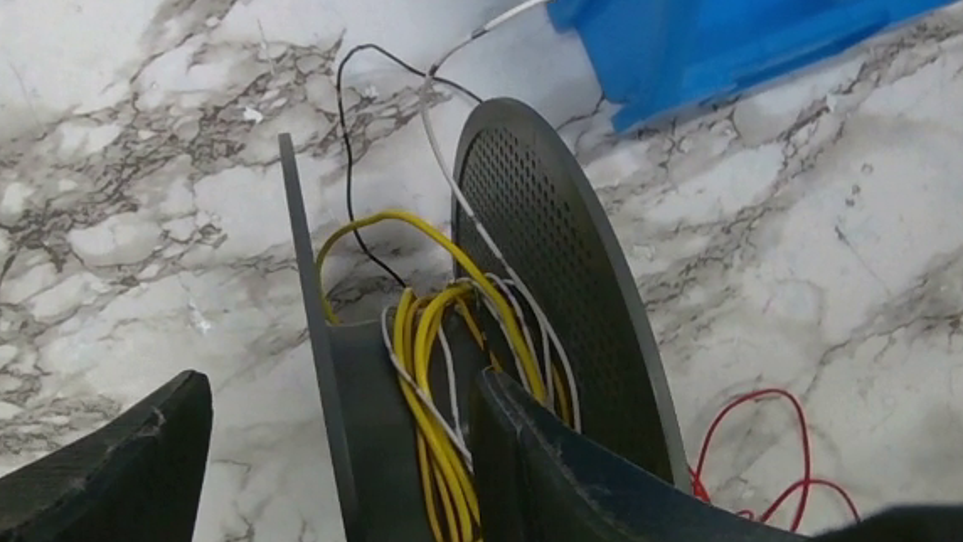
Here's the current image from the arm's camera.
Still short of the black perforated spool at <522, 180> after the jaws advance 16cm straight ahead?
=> No.
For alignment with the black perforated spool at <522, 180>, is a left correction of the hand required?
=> No.
